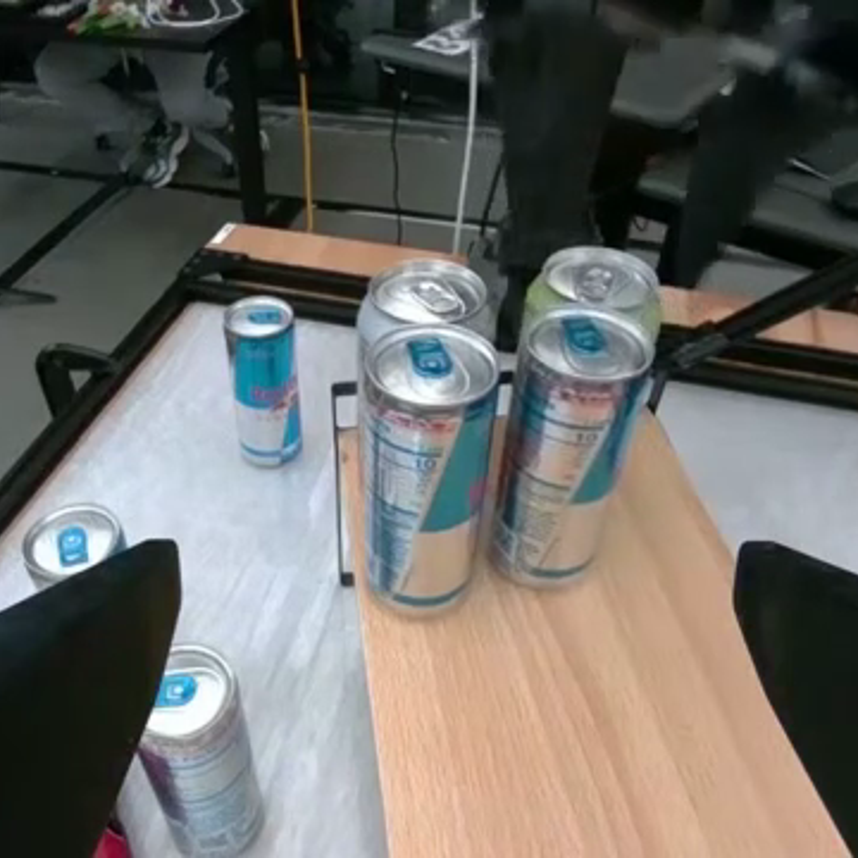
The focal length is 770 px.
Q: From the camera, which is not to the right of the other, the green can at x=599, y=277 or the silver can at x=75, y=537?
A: the silver can
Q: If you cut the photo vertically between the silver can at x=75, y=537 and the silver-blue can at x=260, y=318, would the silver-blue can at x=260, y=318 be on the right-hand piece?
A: yes
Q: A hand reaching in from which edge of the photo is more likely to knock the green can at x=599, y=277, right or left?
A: right
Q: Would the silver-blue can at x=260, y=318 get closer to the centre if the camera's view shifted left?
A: yes
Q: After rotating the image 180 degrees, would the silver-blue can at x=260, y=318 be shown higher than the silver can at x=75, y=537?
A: no
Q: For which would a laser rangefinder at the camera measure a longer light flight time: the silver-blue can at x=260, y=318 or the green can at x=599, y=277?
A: the silver-blue can
